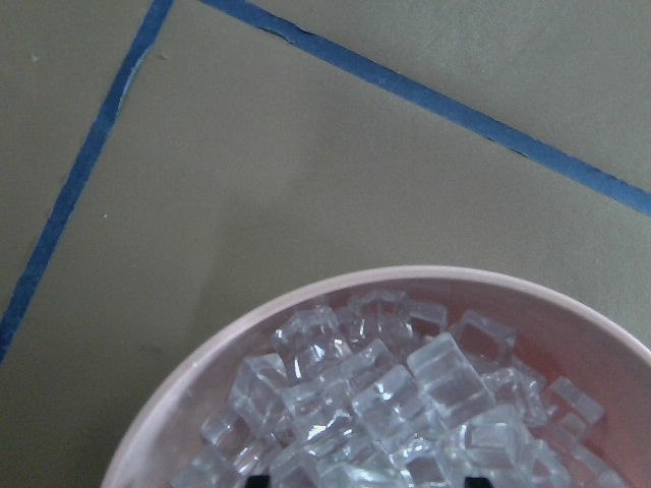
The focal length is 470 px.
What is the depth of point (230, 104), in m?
0.233
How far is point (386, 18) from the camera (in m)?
0.232
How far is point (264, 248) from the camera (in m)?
0.234
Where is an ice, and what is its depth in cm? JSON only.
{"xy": [439, 365], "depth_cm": 17.2}
